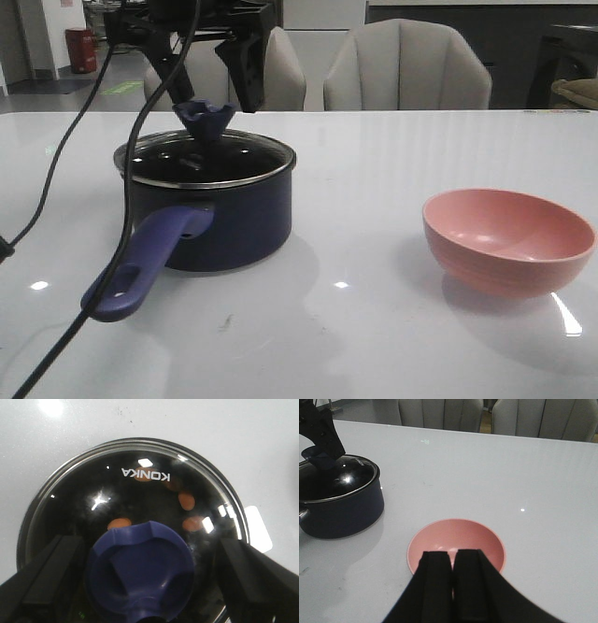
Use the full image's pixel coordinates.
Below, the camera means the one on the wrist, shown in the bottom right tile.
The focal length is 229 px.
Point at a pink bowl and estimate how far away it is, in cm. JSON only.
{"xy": [458, 536], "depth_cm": 37.7}
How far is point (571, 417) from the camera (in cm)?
107.0
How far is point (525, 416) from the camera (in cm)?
116.0
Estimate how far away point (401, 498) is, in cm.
52.0
